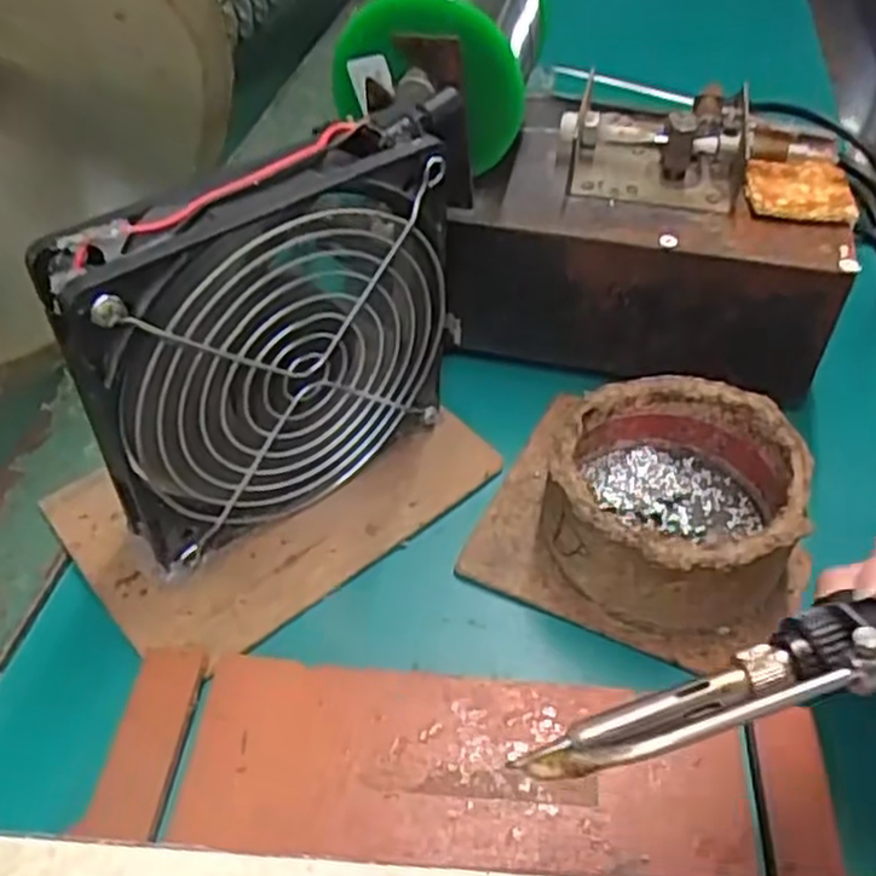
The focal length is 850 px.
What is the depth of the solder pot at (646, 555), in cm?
28.9
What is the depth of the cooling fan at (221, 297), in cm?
27.1
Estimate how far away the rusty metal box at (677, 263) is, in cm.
35.9
